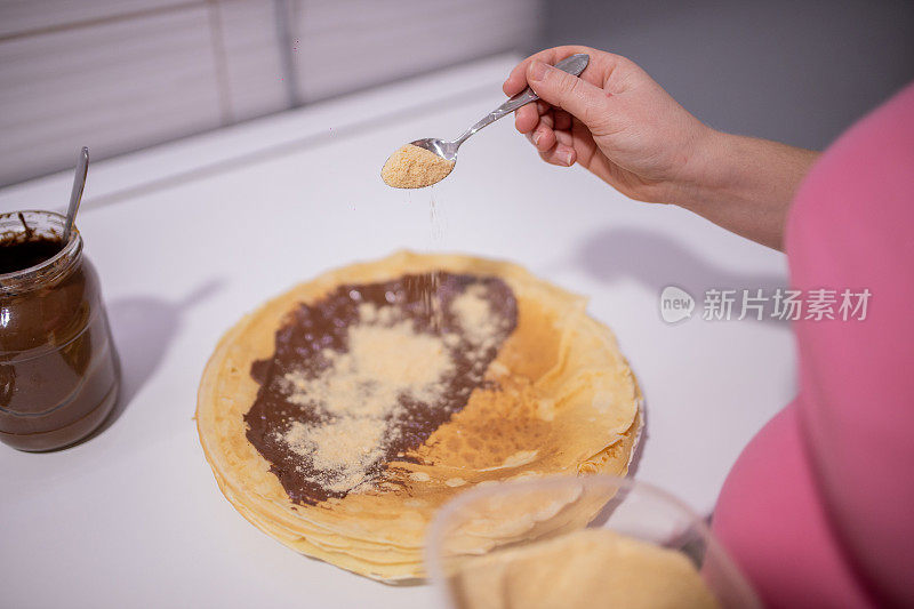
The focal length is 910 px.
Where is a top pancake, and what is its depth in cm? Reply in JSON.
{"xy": [474, 445], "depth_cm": 53.6}
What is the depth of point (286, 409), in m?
0.547
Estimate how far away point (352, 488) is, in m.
0.499
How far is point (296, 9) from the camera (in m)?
0.794
